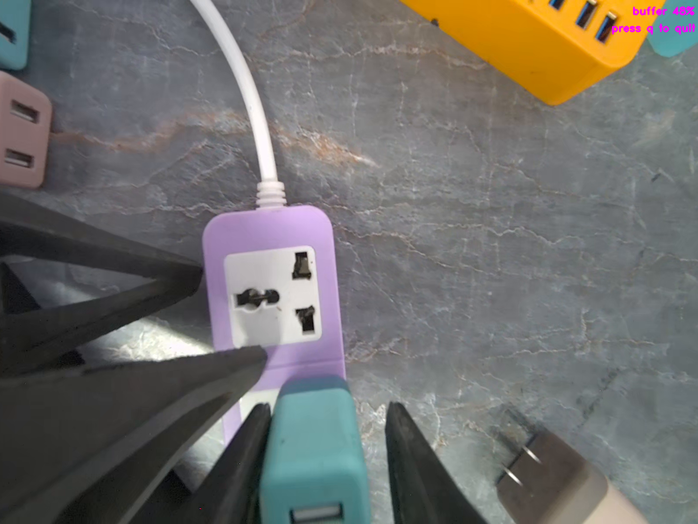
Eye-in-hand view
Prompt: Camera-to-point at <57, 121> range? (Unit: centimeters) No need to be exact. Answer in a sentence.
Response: From where the picture was taken, the point at <57, 121> is about 12 cm away.

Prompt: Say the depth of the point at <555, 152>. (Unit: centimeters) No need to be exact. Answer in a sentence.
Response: The z-distance from the camera to the point at <555, 152> is 15 cm.

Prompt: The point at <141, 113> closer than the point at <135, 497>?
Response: No.

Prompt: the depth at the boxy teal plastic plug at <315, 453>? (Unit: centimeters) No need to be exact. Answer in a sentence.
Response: The scene depth at the boxy teal plastic plug at <315, 453> is 7 cm.

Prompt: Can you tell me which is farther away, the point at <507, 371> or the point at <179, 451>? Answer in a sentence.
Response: Seen from the camera, of the point at <507, 371> and the point at <179, 451> the further one is the point at <507, 371>.

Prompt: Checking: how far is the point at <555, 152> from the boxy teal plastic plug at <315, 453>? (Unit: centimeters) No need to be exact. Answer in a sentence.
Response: distance from the point at <555, 152> to the boxy teal plastic plug at <315, 453> is roughly 16 cm

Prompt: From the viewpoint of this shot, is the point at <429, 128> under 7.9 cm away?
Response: No.

